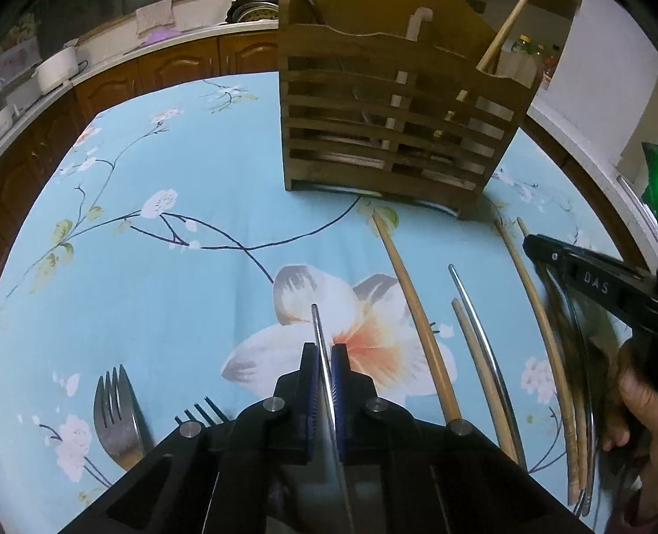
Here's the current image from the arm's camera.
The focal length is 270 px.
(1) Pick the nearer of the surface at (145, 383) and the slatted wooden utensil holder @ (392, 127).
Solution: The surface at (145, 383).
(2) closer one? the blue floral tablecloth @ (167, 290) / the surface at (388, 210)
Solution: The blue floral tablecloth @ (167, 290).
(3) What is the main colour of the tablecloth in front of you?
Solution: The tablecloth is mainly light blue.
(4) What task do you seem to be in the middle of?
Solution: You seem to be picking up and sorting the utensils on the table, perhaps to put them in the holder.
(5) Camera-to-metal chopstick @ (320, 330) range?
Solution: 5.2 in.
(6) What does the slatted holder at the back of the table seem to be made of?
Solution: It seems to be made of wood.
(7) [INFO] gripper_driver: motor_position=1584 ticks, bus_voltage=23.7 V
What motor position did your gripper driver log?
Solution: 1584 ticks
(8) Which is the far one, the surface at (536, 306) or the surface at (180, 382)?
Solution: The surface at (536, 306).
